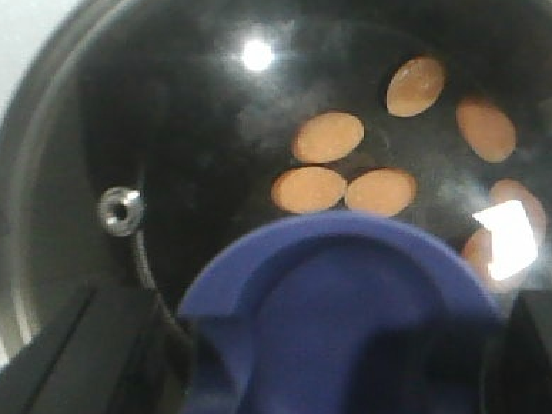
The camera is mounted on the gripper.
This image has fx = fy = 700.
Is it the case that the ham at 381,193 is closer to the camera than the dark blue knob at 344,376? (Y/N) N
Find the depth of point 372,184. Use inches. Roughly 9.6 in.
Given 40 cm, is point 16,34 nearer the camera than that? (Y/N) Y
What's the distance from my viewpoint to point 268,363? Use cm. 10.8 cm from the camera.
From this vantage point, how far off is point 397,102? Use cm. Close to 23.8 cm.
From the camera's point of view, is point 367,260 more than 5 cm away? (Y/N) Y
